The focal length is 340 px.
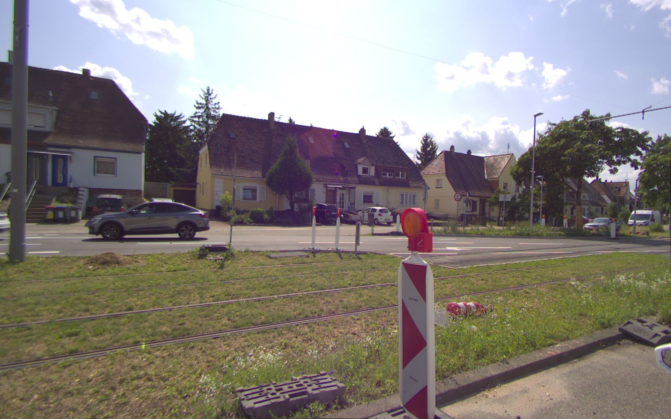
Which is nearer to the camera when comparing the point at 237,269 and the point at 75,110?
the point at 237,269

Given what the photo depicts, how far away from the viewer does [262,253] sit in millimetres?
10618

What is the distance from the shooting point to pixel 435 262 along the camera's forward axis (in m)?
10.7

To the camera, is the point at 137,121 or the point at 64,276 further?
the point at 137,121

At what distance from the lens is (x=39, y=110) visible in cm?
2345

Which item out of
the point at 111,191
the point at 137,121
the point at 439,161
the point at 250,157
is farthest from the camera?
the point at 439,161

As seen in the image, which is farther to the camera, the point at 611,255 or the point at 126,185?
the point at 126,185

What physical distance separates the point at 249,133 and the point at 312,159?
21.4ft

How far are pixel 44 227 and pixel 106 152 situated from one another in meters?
9.92

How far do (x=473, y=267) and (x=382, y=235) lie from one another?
28.8 ft

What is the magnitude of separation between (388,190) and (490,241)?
19991 mm

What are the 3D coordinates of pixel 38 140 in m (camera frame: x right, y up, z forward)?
(-19.75, 4.53, 22.68)

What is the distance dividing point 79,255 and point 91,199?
50.2 ft

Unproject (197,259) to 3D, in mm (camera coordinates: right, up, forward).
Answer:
(-3866, -1242, 9445)

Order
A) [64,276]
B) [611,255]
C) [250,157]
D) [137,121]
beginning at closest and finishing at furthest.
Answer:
[64,276], [611,255], [137,121], [250,157]

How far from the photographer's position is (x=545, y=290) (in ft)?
23.8

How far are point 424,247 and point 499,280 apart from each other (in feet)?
22.6

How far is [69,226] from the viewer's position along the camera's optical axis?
687 inches

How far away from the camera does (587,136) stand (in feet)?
92.5

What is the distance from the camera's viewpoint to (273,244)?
12830mm

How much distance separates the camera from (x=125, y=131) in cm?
2614

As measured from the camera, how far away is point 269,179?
28.5m

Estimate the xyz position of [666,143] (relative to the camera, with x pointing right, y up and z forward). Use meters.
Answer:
(44.02, 8.86, 46.05)
